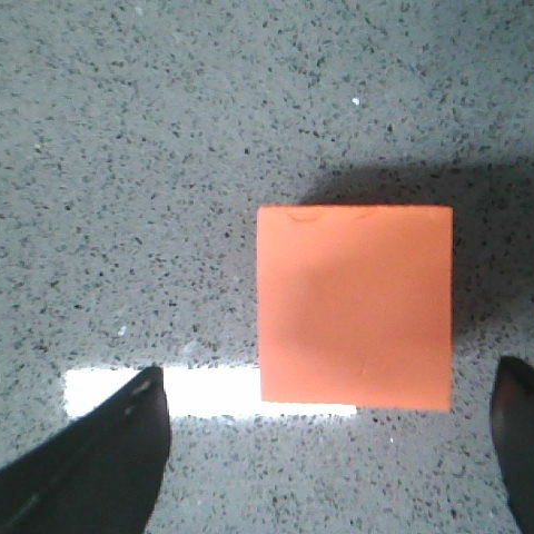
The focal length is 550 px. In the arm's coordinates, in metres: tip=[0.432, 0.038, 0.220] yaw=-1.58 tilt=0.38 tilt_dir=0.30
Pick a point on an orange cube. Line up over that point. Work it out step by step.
Orange cube: pixel (356, 277)
Going straight down, the gripper lands at: (361, 359)
Gap right in the picture ≈ -0.001 m
Gap up in the picture ≈ 0.025 m
Picture right, in the arm's axes = (cos(yaw), sin(yaw)) = (cos(-1.58), sin(-1.58)) = (-0.009, -1.000)
Picture up, in the arm's axes = (-sin(yaw), cos(yaw)) = (1.000, -0.009)
Move = gap right × picture right + gap up × picture up = -0.001 × (-0.009, -1.000) + 0.025 × (1.000, -0.009) = (0.025, 0.001) m
Goal = tip + move = (0.432, 0.038) + (0.025, 0.001) = (0.457, 0.039) m
Distance to move = √(0.025² + 0.001²) = 0.025 m
Lined up to begin with (within 0.02 m)? 0.025 ≥ 0.02, so no
